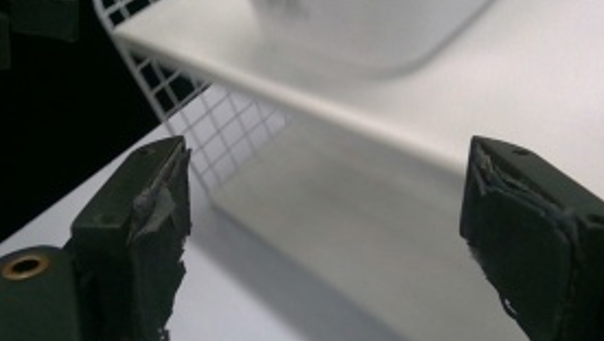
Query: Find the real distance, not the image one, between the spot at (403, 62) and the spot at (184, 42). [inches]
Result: Somewhere around 5.9 inches.
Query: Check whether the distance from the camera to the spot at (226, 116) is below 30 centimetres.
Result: No.
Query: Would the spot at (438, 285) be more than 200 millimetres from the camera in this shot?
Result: Yes.
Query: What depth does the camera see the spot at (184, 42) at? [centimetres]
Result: I'd estimate 31.0 centimetres.
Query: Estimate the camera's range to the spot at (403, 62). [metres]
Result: 0.238 metres, roughly.
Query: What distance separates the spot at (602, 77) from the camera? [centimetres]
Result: Roughly 21.5 centimetres from the viewpoint.
